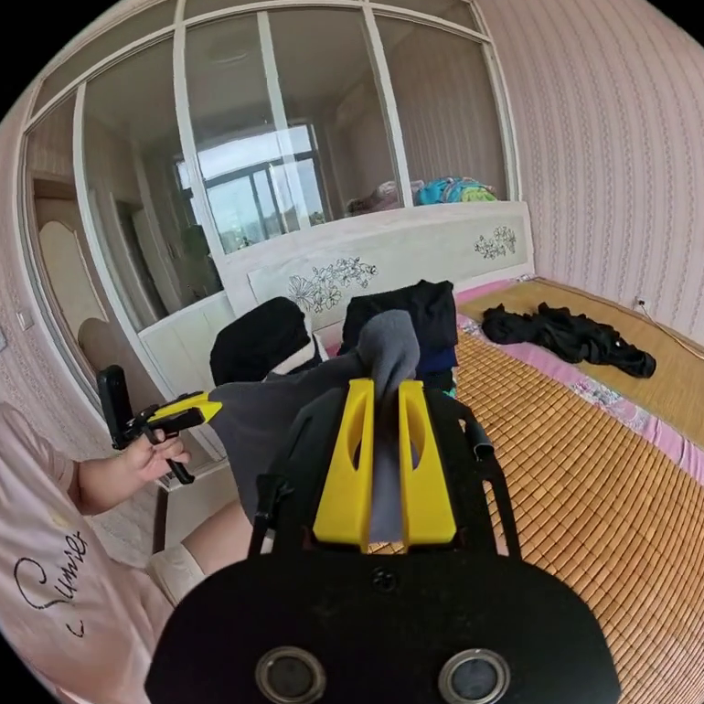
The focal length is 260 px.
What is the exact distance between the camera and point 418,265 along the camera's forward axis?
118.8 cm

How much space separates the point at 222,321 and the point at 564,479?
52.63 inches

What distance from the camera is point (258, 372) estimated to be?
1.712ft

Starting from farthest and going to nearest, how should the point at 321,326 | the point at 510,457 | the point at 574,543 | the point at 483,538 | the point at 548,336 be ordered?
the point at 321,326 > the point at 548,336 > the point at 510,457 > the point at 574,543 > the point at 483,538

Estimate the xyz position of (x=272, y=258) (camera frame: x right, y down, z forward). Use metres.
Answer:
(-0.316, -0.371, 0.969)

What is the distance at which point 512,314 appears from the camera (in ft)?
3.100

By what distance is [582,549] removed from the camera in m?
0.254

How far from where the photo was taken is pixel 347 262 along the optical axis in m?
1.071

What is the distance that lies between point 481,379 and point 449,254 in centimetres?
77.0

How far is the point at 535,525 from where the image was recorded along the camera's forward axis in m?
0.342

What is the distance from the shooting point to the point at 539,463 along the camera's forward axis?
45.2 cm

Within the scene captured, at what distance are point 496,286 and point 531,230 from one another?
55.3 cm

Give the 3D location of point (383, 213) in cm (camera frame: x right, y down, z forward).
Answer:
(12.4, -61.5, 104.8)

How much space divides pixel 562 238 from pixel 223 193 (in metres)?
1.862

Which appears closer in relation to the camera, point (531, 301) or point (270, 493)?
point (270, 493)

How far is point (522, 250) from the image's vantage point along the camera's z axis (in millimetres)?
1368

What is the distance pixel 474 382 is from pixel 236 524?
0.764 meters

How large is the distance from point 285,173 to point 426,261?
79.8 centimetres

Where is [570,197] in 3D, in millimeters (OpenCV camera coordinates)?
(1234, -970, 1002)

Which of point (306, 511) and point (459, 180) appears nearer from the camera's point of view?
point (306, 511)

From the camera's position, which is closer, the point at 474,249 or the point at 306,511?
the point at 306,511

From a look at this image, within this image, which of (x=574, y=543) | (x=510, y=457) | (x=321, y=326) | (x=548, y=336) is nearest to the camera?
(x=574, y=543)

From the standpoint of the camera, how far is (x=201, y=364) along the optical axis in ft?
3.723
